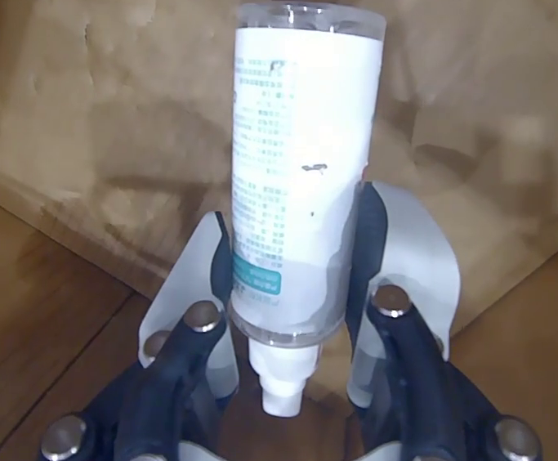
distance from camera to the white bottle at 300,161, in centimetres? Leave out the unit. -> 9.5
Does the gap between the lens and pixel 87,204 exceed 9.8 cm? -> yes
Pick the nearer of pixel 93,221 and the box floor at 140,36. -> box floor at 140,36
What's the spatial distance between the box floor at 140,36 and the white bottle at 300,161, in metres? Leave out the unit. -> 0.111
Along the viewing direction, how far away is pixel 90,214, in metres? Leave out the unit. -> 0.209
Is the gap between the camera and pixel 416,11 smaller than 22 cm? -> yes
